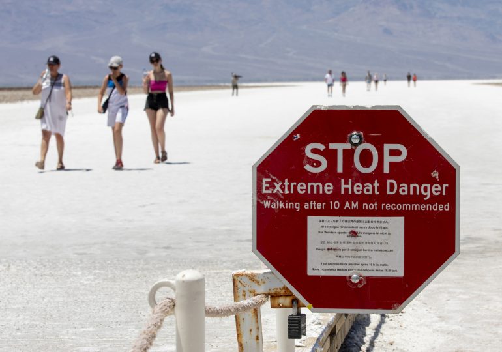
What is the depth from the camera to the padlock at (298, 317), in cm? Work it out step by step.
Edge pixels: (296, 299), (296, 339)
Actual size across the view ≈ 15.3 cm
Size in pixels = 339 - 299 = 40 px
Focal length ≈ 1000 px
Distance = focal length * actual size / size in pixels = 1000 * 15.3 / 40 = 382.5 cm
